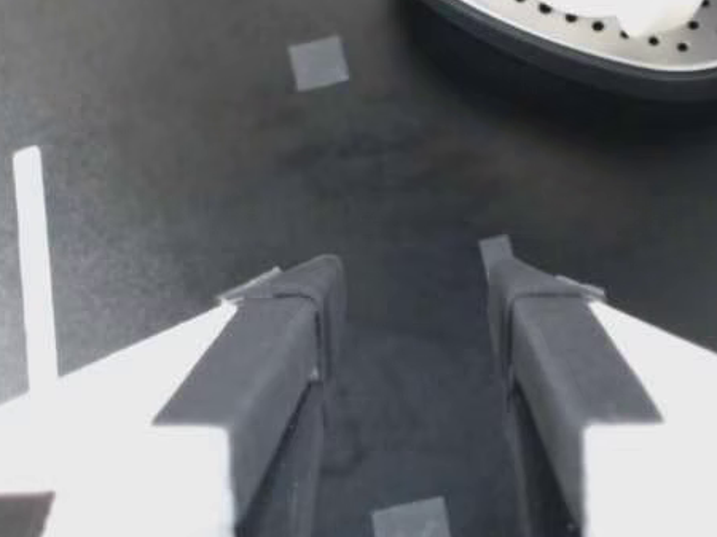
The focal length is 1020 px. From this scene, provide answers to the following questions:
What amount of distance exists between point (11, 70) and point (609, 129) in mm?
217

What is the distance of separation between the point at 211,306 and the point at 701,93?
17.5 cm

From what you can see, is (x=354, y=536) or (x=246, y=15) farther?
(x=246, y=15)

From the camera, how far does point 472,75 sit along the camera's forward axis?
1.177ft

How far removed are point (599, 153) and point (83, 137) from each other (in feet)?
0.59

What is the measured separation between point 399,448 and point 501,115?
12.1 centimetres

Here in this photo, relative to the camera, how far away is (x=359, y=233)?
34.3 cm

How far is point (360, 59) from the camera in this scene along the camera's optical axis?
0.36 meters

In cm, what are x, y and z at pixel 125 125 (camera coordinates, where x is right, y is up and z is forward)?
(-8.3, 5.1, 36.7)

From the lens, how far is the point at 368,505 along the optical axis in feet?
1.02

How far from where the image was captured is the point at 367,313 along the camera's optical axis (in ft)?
1.09

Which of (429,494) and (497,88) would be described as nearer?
(429,494)

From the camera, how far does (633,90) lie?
32.9 centimetres

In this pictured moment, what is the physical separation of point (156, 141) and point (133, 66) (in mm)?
33

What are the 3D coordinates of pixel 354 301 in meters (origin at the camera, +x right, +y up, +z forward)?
(-0.001, -0.011, 0.335)

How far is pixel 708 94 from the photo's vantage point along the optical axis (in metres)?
0.33

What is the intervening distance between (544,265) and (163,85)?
15.1 cm

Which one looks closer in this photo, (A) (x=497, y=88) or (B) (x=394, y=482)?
(B) (x=394, y=482)

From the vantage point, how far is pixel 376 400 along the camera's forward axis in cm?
32.3

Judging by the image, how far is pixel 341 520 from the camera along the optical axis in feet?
1.02

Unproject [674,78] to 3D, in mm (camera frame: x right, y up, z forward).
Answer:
(99, 60, 315)
